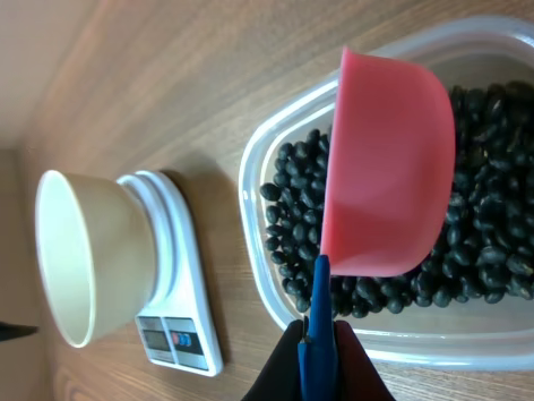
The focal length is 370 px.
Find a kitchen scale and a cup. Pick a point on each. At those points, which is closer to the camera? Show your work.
Kitchen scale: pixel (174, 324), depth ≈ 38.0 cm
Cup: pixel (94, 236), depth ≈ 29.3 cm
Comparison: 29.3 < 38.0
Closer: cup
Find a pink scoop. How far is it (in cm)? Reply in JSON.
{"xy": [394, 130], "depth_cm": 11.2}
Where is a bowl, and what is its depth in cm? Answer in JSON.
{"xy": [519, 334], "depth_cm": 12.0}
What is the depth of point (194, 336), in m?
0.36
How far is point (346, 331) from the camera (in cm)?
8.3
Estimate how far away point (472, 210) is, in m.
0.16
